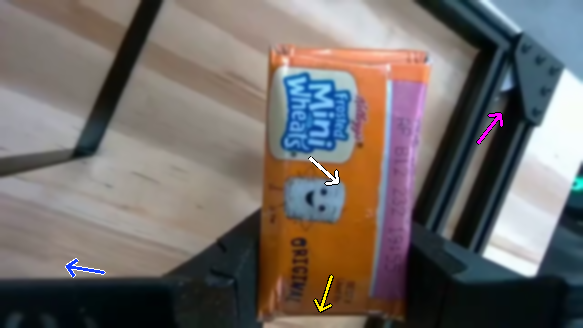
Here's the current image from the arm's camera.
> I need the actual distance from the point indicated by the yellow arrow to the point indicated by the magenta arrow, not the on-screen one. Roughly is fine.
28 cm
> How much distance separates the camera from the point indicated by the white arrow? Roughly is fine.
7 cm
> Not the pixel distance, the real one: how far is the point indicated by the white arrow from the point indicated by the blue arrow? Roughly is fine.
20 cm
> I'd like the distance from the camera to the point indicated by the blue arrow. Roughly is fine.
18 cm
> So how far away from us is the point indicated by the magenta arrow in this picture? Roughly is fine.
27 cm
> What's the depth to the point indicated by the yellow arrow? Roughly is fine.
7 cm
